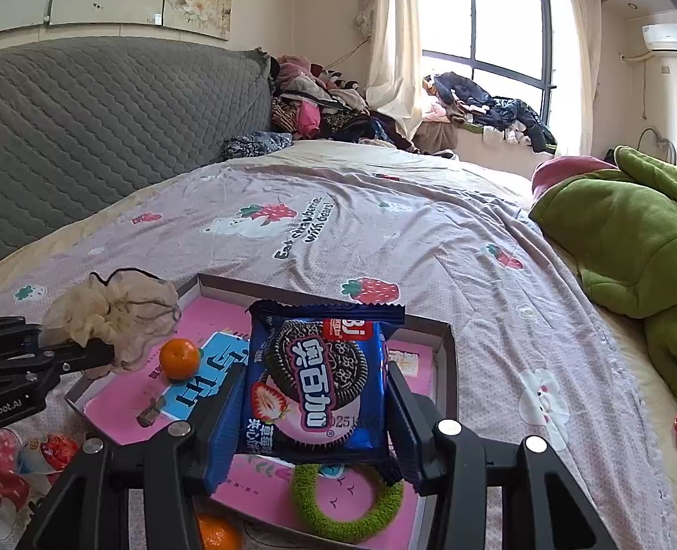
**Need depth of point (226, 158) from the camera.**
1.2 meters

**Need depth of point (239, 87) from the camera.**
1.3 meters

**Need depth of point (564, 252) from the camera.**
0.5 meters

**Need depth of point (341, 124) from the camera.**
1.7 meters

